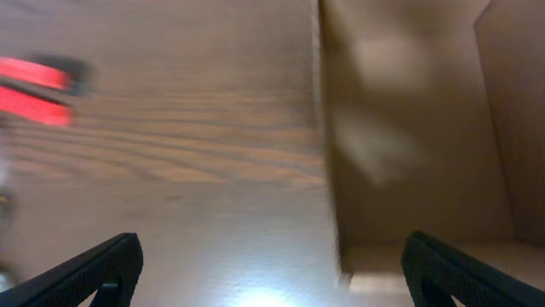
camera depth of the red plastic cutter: 32.0 cm
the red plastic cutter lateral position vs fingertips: left 28.5 cm
